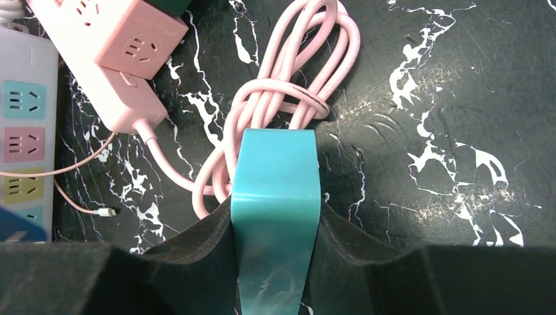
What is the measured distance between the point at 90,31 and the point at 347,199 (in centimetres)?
22.4

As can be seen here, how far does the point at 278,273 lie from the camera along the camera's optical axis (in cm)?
12.6

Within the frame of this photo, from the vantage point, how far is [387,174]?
0.199 meters

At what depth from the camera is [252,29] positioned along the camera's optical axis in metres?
0.226

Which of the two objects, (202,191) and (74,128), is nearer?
(202,191)

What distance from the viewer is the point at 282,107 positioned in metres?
0.196

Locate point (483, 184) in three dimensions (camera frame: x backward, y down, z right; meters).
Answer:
(-0.180, 0.016, 0.131)

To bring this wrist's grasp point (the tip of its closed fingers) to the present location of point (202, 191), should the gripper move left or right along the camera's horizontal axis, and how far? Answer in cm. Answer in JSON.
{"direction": "left", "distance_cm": 4.8}

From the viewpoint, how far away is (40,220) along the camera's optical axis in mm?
297

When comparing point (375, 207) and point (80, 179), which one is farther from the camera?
point (80, 179)

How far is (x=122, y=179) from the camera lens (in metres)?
0.284

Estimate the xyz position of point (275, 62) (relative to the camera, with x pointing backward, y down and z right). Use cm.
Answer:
(-19.3, -6.7, -0.2)

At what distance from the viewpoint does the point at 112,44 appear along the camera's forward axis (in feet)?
0.670

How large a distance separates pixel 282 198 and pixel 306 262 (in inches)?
1.42

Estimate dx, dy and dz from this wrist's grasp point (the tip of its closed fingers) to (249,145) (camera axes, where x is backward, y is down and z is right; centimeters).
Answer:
(2.9, -2.5, -1.0)

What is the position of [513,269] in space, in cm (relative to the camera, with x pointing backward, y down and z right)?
(-3.2, 1.3, 2.7)

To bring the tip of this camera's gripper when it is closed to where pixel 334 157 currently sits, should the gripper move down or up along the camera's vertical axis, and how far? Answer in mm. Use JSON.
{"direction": "up", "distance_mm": 21}

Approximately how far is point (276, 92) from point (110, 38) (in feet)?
0.419

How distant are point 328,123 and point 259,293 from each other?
126 mm

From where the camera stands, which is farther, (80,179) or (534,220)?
(80,179)

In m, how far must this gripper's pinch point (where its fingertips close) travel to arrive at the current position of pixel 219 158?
0.055

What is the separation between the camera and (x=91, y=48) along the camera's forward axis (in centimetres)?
20.5

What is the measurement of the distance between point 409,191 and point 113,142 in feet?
0.901

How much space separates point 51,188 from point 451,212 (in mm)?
376

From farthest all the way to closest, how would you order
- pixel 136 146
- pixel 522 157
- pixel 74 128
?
pixel 74 128 > pixel 136 146 > pixel 522 157

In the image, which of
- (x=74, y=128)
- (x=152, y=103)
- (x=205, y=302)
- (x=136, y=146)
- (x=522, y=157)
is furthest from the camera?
(x=74, y=128)

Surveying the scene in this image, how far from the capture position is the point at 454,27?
0.591 ft
